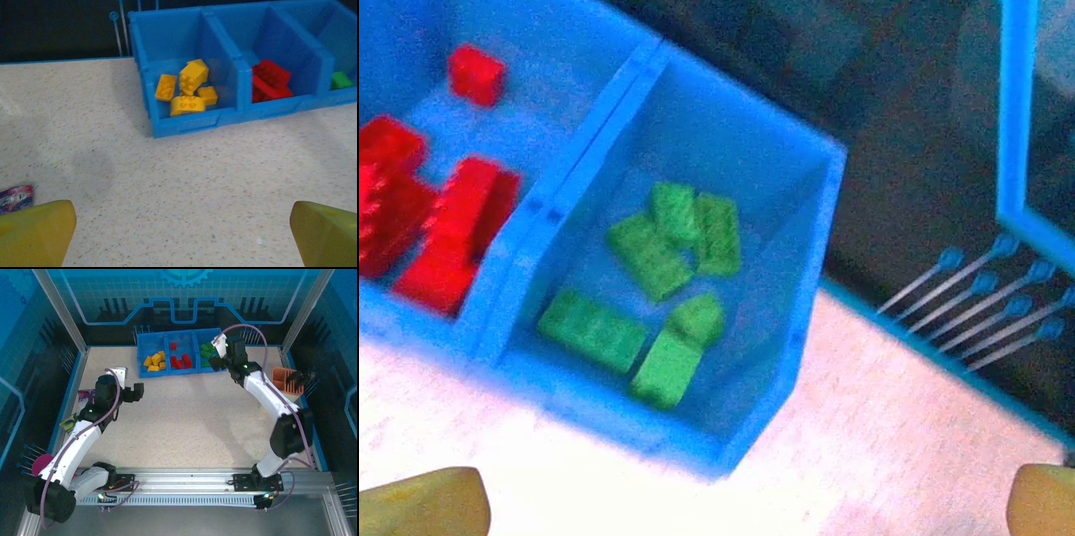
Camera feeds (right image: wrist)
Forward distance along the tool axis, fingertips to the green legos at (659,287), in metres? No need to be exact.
It's 0.27 m.

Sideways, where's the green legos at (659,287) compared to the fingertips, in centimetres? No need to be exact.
Should be 6 cm left.

